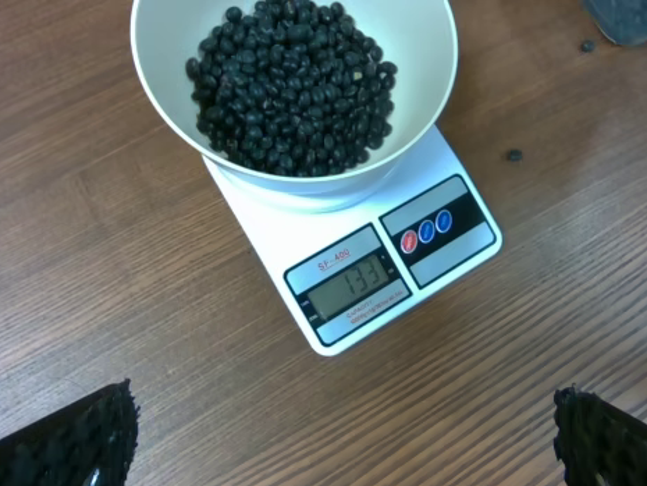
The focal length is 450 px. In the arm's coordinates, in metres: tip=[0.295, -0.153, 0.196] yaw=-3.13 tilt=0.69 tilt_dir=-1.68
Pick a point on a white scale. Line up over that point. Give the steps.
White scale: pixel (362, 258)
Going straight down, the gripper lands at: (322, 374)
Gap right in the picture ≈ 0.024 m
Gap up in the picture ≈ 0.075 m
Picture right, in the arm's axes = (cos(yaw), sin(yaw)) = (cos(-3.13), sin(-3.13)) = (-1.000, -0.012)
Picture up, in the arm's axes = (-sin(yaw), cos(yaw)) = (0.012, -1.000)
Move = gap right * picture right + gap up * picture up = 0.024 * (-1.000, -0.012) + 0.075 * (0.012, -1.000) = (-0.023, -0.075) m
Target = tip + move = (0.295, -0.153) + (-0.023, -0.075) = (0.272, -0.228) m
Distance to move = sqrt((-0.023)^2 + (-0.075)^2) = 0.078 m
Lined up before the move (within 0.02 m)? 0.078 >= 0.02, so no
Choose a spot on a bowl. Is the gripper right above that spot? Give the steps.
Bowl: pixel (412, 27)
Going straight down, the gripper lands at: (322, 374)
Gap right in the picture ≈ 0.047 m
Gap up in the picture ≈ 0.207 m
Picture right, in the arm's axes = (cos(yaw), sin(yaw)) = (cos(-3.13), sin(-3.13)) = (-1.000, -0.012)
Picture up, in the arm's axes = (-sin(yaw), cos(yaw)) = (0.012, -1.000)
Move = gap right * picture right + gap up * picture up = 0.047 * (-1.000, -0.012) + 0.207 * (0.012, -1.000) = (-0.045, -0.208) m
Target = tip + move = (0.295, -0.153) + (-0.045, -0.208) = (0.250, -0.361) m
Distance to move = sqrt((-0.045)^2 + (-0.208)^2) = 0.213 m
Lined up (within 0.02 m)? 0.213 >= 0.02, so no
